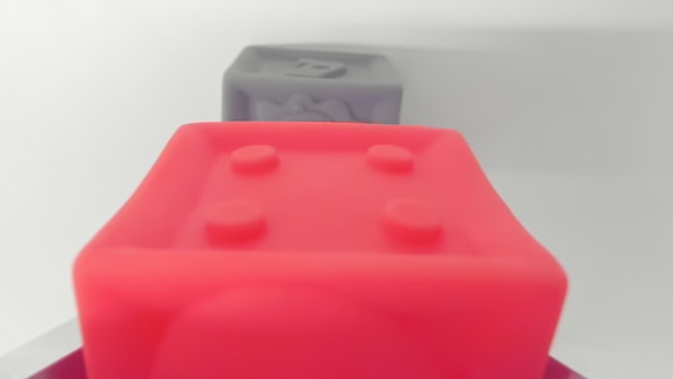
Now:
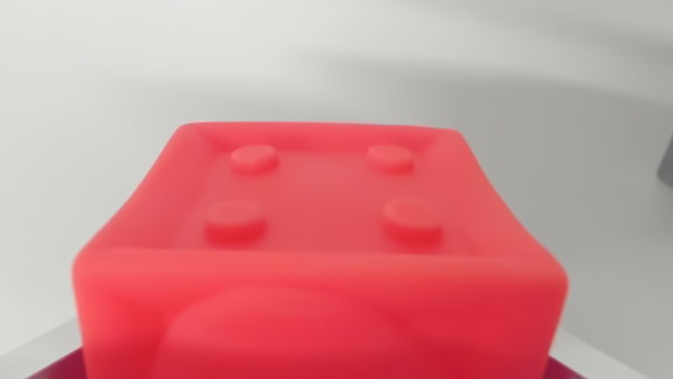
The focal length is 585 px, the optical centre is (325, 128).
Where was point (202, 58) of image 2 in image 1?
out of view
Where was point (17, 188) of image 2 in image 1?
out of view
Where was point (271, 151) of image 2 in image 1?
moved
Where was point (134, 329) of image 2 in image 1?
moved
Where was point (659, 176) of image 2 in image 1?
hidden
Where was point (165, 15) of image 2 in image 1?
out of view
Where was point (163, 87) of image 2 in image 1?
out of view
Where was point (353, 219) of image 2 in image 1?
moved
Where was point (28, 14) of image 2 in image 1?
out of view
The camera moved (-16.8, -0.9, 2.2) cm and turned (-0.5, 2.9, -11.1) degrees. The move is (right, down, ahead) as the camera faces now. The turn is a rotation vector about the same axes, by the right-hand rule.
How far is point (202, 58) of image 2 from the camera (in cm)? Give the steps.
Match in image 1: out of view, so can't triangulate
Depth ≈ 20.1 cm
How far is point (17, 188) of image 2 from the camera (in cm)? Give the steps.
Match in image 1: out of view, so can't triangulate
Depth ≈ 21.4 cm
